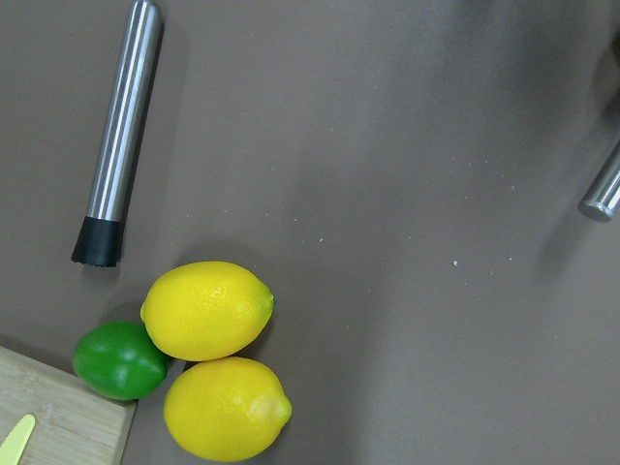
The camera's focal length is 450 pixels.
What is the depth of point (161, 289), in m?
0.294
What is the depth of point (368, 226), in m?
0.328
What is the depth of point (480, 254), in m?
0.315
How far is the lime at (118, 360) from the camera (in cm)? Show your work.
Actual span ≈ 5.9 cm
Edge pixels: (93, 329), (145, 394)
Span in pixels = sqrt((145 - 93)^2 + (394 - 329)^2) = 83 px
Distance from the camera = focal length * actual span / span in pixels = 450 * 5.9 / 83 = 32.0 cm
